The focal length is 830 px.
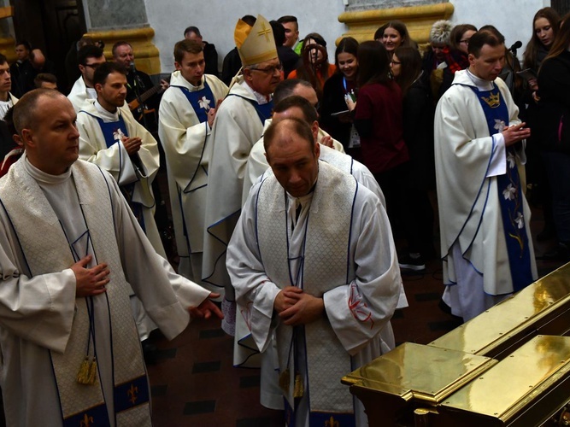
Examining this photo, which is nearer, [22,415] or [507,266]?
[22,415]

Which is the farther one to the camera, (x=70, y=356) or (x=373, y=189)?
(x=373, y=189)

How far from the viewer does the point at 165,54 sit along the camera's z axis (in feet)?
37.7

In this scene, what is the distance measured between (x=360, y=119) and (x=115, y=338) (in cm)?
343

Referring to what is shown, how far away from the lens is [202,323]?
19.3 ft

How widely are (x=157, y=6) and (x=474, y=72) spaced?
723 cm

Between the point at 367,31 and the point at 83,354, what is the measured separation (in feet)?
23.6

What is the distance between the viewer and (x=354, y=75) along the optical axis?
666cm

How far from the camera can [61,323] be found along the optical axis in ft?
10.3

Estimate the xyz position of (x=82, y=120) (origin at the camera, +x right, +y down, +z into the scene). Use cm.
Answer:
(-135, -62, 552)

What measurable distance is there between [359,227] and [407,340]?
6.82 feet

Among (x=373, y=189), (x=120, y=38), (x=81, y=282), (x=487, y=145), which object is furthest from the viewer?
(x=120, y=38)

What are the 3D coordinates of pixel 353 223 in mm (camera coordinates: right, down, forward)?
(267, 38, 3243)

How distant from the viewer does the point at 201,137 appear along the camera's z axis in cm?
614

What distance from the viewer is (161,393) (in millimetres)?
4791

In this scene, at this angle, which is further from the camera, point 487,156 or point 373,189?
point 487,156

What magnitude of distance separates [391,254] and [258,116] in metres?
2.19

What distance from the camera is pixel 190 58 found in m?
6.35

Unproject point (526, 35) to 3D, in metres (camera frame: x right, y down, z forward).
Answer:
(2.57, -1.89, 8.86)

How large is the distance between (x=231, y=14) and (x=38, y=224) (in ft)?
27.1

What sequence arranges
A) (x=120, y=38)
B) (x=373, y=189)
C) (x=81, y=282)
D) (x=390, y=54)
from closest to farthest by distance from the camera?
(x=81, y=282)
(x=373, y=189)
(x=390, y=54)
(x=120, y=38)

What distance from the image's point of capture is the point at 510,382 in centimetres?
231

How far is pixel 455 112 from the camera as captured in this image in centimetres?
510
